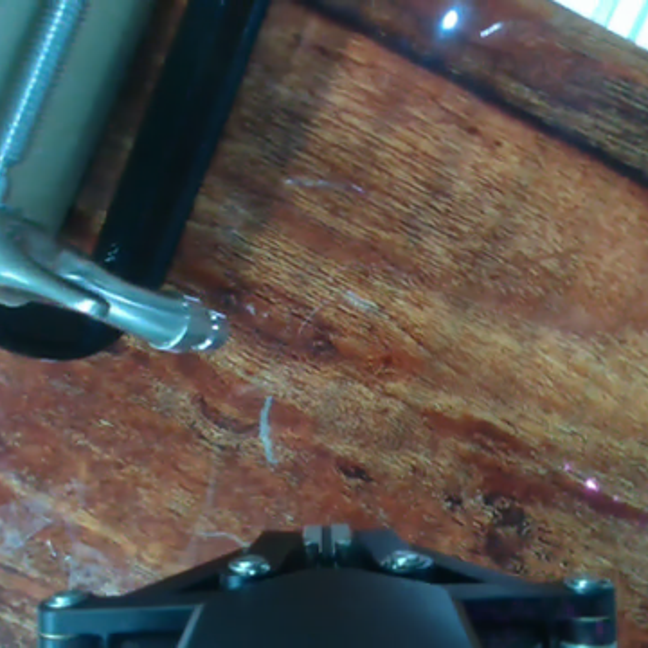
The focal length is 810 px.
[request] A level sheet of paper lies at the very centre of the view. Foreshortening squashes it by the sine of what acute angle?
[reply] 87 degrees
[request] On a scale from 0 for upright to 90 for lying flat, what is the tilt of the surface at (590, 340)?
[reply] 90 degrees
